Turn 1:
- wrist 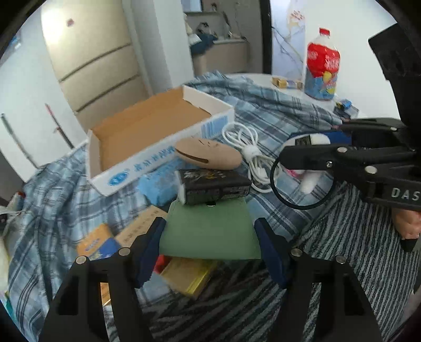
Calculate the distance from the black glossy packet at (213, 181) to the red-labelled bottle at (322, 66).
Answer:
A string stretched from the black glossy packet at (213, 181) to the red-labelled bottle at (322, 66) would measure 41.3 cm.
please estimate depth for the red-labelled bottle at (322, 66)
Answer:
The distance between the lens and the red-labelled bottle at (322, 66) is 25.5 cm.
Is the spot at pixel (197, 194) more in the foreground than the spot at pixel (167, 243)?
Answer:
No.
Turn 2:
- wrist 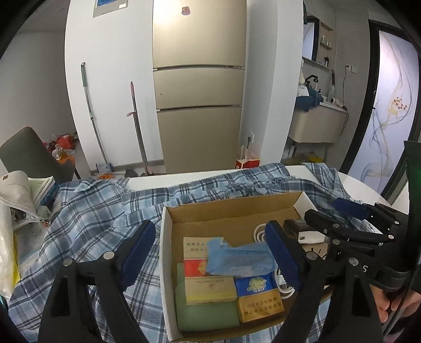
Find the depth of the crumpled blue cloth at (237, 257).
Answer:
The distance from the camera to the crumpled blue cloth at (237, 257) is 15.4 cm.
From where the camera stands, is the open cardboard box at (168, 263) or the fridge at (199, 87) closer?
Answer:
Between the open cardboard box at (168, 263) and the fridge at (199, 87), the one closer to the camera is the open cardboard box.
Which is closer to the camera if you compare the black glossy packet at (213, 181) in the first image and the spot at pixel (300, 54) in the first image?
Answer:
In the comparison between the black glossy packet at (213, 181) in the first image and the spot at pixel (300, 54) in the first image, the closer to the camera is the black glossy packet at (213, 181) in the first image.
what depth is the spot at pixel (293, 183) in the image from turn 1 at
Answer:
The spot at pixel (293, 183) in the image from turn 1 has a depth from the camera of 18.2 cm.
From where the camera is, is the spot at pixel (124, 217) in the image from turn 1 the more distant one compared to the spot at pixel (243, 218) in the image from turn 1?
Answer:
Yes.
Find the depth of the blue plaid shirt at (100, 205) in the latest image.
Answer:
By my estimate, the blue plaid shirt at (100, 205) in the latest image is 25.0 cm from the camera.
